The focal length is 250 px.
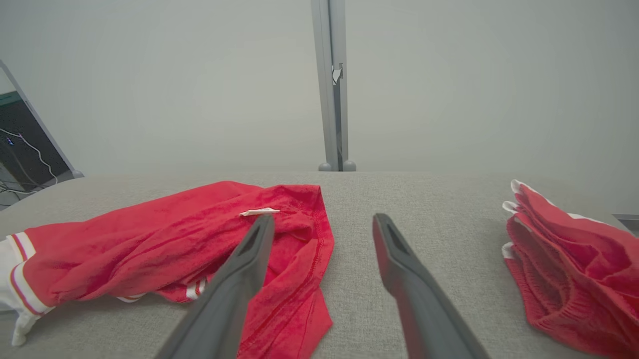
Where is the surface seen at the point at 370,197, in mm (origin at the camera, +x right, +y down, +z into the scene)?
(74, -3, 351)

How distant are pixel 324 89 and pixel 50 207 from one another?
0.610 meters

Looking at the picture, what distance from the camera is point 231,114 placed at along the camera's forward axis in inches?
27.57

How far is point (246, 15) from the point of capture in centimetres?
55.5

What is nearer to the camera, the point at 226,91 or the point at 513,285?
the point at 513,285

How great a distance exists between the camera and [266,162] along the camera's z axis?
2.538 ft

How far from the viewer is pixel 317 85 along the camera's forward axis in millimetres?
623

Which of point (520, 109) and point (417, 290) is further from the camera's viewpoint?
point (520, 109)

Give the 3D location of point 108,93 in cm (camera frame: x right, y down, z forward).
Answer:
(-62.7, -31.7, 71.7)

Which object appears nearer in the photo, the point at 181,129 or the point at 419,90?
the point at 419,90

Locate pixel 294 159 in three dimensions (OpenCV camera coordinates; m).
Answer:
(-0.072, -0.123, 0.754)

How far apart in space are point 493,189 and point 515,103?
0.377 metres

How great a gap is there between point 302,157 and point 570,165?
730 mm

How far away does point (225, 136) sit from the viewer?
74.3 centimetres

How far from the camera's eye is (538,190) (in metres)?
0.349

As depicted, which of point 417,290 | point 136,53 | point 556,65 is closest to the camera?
point 417,290

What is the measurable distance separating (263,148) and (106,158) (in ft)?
1.969

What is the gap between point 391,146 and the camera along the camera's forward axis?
2.265 feet

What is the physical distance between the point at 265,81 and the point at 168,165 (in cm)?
46.8

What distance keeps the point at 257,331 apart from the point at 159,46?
0.758 metres

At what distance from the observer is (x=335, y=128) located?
688 mm

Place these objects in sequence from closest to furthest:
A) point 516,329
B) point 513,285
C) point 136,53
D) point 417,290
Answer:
point 417,290, point 516,329, point 513,285, point 136,53

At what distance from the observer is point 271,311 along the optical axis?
179 millimetres
